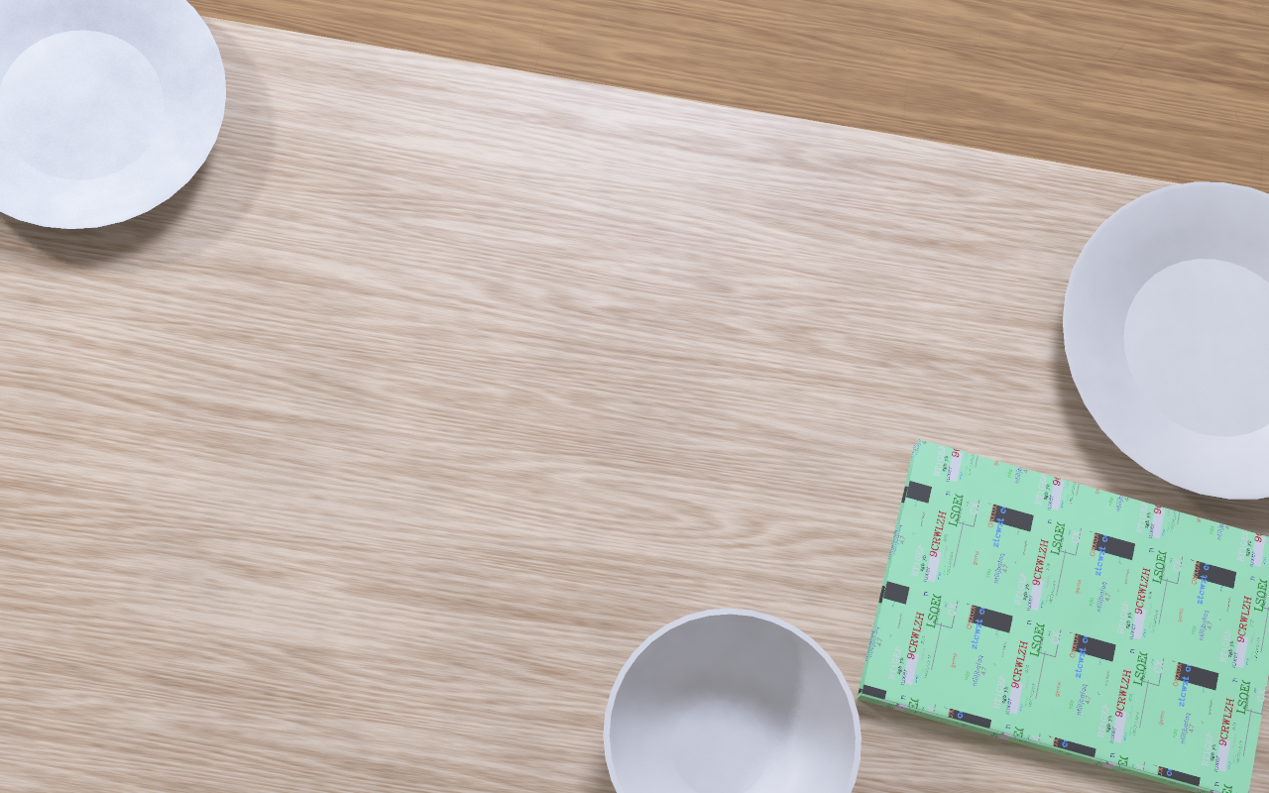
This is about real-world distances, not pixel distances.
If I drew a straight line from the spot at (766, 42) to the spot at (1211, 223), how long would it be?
~0.78 metres
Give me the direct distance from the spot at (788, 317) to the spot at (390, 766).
~0.32 metres
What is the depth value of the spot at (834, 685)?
~1.13 metres
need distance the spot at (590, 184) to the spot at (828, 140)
~0.14 metres
